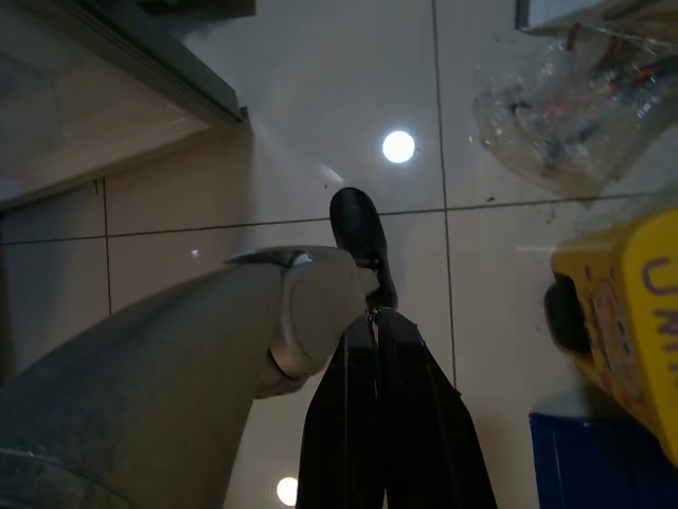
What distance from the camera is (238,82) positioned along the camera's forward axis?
678 millimetres

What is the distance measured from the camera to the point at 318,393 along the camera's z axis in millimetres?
85

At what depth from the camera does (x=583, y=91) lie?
55.2cm

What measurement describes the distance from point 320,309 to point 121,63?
323mm

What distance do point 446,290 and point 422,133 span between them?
0.759ft

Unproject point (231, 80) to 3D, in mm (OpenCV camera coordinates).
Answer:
(-171, -267, 678)

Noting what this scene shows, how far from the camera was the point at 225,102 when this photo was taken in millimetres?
597

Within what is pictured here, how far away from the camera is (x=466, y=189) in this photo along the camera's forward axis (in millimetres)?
616

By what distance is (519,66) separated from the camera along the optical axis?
23.49 inches

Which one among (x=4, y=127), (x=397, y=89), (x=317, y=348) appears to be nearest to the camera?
(x=317, y=348)

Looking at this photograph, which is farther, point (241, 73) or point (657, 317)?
point (241, 73)

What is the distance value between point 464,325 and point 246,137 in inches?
17.14

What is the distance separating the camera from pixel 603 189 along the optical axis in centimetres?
56.5

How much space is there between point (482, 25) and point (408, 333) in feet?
2.110

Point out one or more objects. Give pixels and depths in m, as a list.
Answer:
- yellow package (624, 317): 0.387 m

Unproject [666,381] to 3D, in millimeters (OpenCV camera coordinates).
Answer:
(278, 113, 361)

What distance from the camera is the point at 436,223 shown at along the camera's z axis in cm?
62.3

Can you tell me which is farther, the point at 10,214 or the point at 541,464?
the point at 10,214
